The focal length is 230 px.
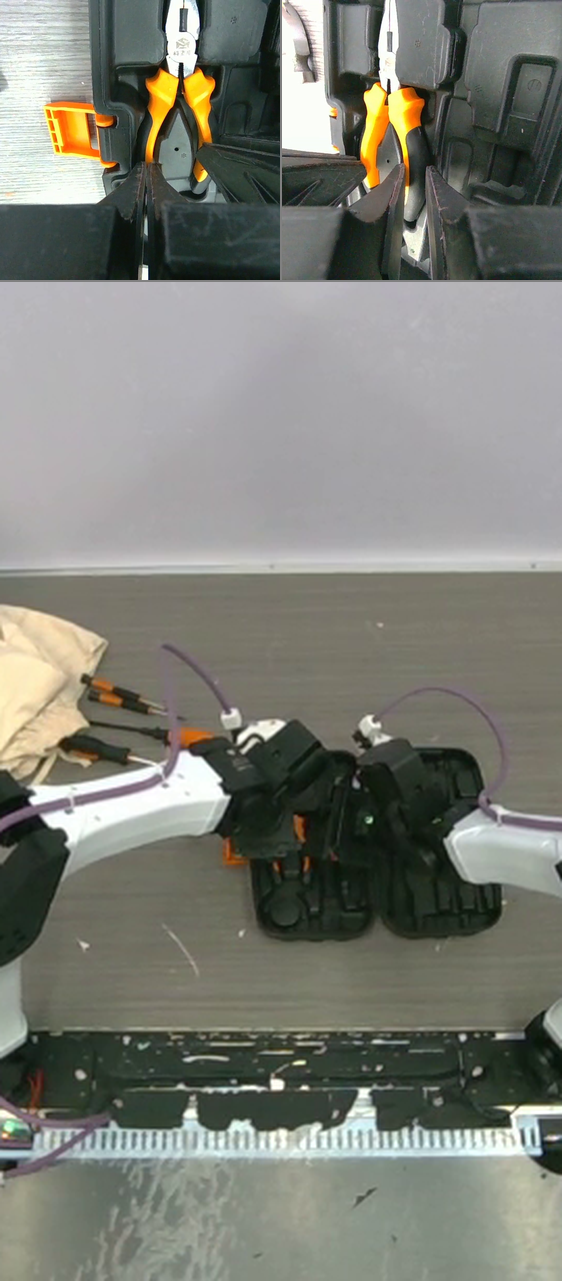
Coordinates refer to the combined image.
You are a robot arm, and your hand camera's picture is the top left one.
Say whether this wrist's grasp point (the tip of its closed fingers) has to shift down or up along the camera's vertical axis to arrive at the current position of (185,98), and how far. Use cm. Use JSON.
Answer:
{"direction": "up", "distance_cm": 4.1}

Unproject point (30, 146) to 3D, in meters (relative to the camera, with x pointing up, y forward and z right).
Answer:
(-0.005, 0.166, -0.078)

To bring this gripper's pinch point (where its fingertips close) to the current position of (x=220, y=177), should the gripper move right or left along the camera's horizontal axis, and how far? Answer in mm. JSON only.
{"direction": "right", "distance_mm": 47}

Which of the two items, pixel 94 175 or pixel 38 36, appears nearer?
pixel 38 36

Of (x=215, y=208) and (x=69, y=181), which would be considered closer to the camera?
(x=215, y=208)

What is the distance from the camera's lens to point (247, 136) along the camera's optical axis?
0.14 meters

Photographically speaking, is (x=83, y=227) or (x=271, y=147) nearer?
(x=83, y=227)

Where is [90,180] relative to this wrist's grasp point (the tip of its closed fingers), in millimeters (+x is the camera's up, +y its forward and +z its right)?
(-14, 35, -43)

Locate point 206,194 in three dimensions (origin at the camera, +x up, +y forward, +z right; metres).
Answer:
(-0.043, 0.177, 0.053)

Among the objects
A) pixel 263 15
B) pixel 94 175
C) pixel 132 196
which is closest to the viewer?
pixel 132 196

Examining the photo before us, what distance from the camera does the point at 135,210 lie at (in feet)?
0.24

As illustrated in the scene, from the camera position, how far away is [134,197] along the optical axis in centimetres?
8.7

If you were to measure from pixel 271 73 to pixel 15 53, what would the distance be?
0.15 m

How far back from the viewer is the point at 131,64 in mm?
117

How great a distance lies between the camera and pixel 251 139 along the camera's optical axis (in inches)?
5.38

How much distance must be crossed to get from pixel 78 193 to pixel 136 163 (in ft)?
0.25

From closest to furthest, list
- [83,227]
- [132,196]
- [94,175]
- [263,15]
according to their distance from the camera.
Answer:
[83,227] → [132,196] → [263,15] → [94,175]

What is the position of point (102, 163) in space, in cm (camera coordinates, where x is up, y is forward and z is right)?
(-1.4, 14.1, -2.2)

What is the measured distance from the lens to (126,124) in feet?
0.41

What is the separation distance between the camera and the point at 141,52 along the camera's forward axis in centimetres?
11.5

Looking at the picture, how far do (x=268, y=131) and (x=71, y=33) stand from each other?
0.491 ft

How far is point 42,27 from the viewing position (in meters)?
0.13

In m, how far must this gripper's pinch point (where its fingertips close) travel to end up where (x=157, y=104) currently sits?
0.04

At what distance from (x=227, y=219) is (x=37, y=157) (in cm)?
16.5

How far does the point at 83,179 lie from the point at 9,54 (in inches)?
3.90

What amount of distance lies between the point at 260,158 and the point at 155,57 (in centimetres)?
7.6

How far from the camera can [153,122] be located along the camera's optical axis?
0.445ft
